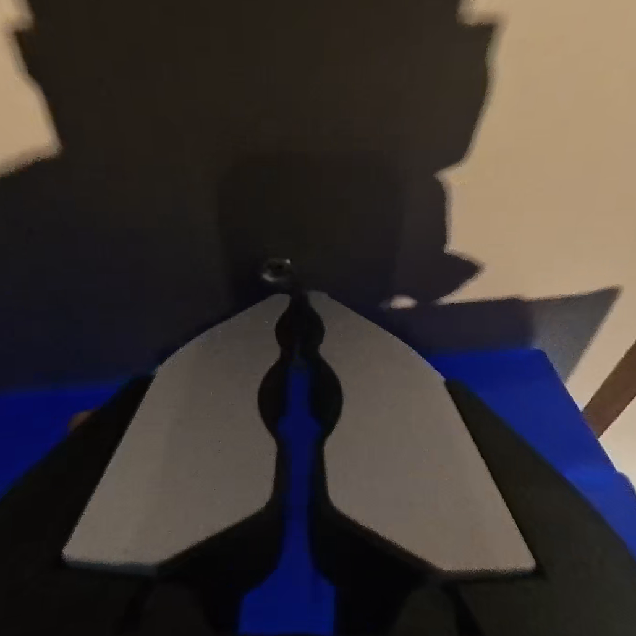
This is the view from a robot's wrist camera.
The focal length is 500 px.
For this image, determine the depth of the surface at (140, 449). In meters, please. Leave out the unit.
0.076
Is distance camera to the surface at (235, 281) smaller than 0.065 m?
No
